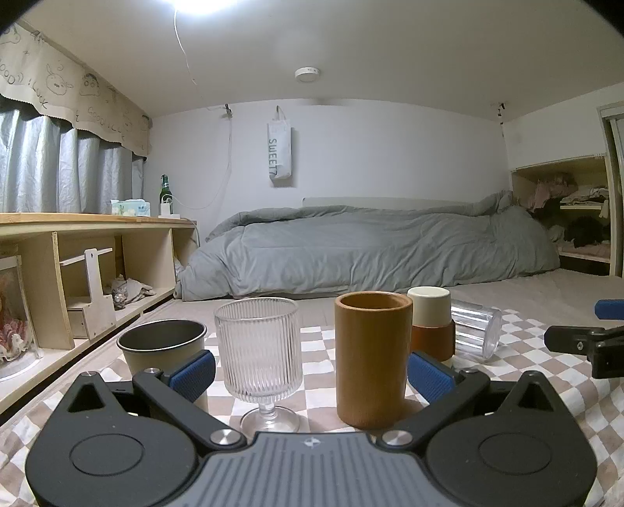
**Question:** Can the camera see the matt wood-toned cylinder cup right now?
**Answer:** yes

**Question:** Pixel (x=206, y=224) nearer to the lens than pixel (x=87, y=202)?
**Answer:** no

